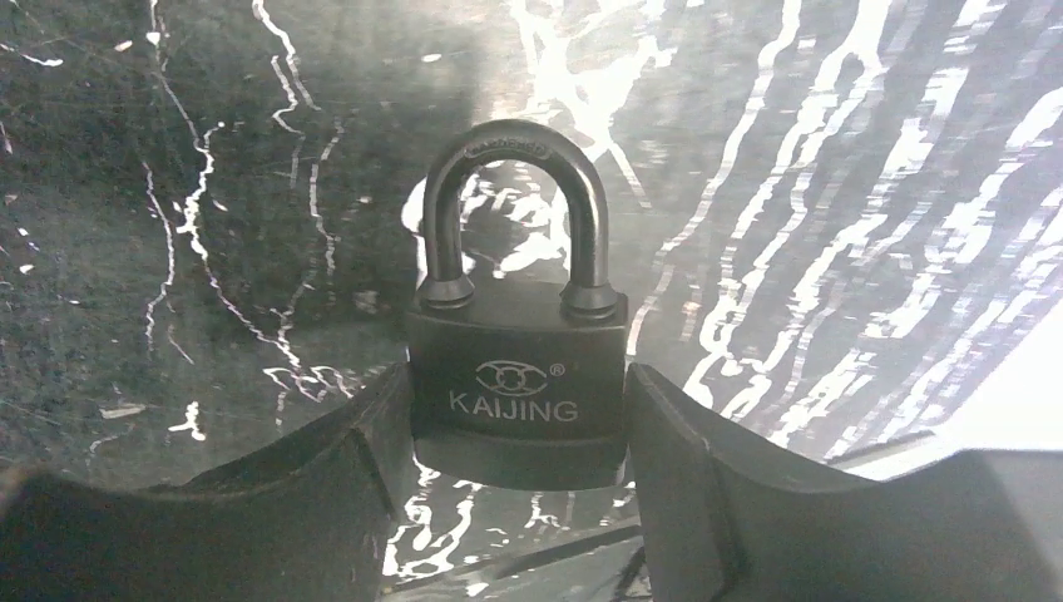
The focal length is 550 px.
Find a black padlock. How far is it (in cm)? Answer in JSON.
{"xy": [518, 363], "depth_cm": 12.7}
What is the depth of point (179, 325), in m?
0.14
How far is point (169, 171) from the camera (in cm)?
11.8
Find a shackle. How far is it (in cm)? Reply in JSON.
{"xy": [503, 138], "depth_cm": 11.0}
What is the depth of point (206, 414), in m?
0.16
